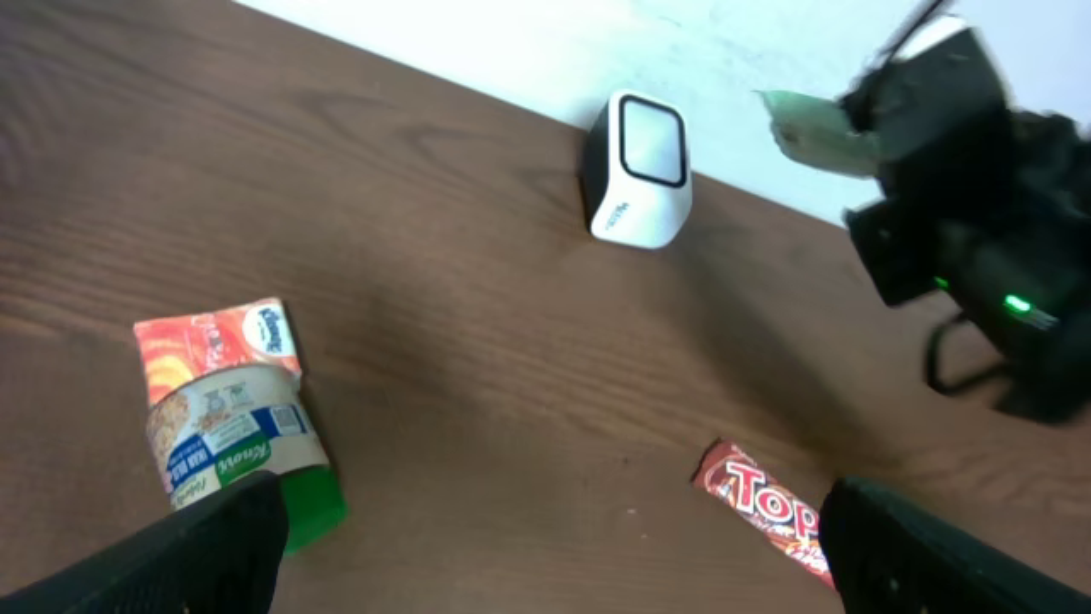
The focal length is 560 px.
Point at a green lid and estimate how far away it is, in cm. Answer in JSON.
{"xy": [316, 505], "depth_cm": 25.7}
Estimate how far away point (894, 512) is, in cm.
7.8
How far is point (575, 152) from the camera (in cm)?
57.4
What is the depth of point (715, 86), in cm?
56.2
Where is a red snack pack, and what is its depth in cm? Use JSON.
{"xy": [733, 478], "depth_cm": 41.4}
